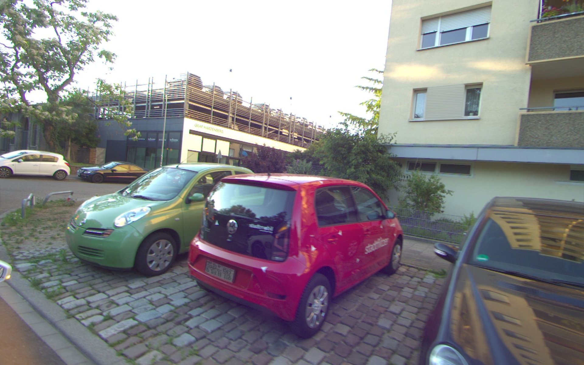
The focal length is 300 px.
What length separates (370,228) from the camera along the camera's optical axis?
3.76 m

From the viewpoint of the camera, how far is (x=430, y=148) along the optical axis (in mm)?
11046

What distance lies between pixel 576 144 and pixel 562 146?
0.99 ft

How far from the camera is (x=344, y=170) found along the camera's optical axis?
12.0 m

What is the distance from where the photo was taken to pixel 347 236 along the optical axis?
3.26 meters

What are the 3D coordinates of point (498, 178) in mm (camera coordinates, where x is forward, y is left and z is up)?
(10456, -7163, 417)

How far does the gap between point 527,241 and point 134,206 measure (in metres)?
5.04

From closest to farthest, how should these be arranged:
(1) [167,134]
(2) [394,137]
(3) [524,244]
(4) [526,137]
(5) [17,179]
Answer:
(3) [524,244]
(4) [526,137]
(2) [394,137]
(5) [17,179]
(1) [167,134]

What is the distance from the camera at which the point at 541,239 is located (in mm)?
3679

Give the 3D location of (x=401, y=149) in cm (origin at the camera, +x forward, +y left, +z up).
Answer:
(1171, -421, 155)

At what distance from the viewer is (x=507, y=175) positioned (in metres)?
10.3

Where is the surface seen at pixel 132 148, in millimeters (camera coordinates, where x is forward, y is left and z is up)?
(36242, 19402, 4941)

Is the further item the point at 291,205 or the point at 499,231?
the point at 499,231

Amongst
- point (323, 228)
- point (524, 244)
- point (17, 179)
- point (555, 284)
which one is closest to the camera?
point (323, 228)

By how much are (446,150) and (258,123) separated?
33363 millimetres

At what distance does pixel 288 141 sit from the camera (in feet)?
132

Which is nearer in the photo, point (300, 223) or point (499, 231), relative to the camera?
point (300, 223)

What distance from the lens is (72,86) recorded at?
22582 millimetres

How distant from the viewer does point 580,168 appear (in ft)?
30.3

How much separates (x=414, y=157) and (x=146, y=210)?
9953 millimetres

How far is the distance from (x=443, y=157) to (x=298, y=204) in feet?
31.9

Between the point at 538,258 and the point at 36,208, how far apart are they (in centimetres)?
1059

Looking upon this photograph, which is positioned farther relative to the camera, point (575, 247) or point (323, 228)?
point (575, 247)
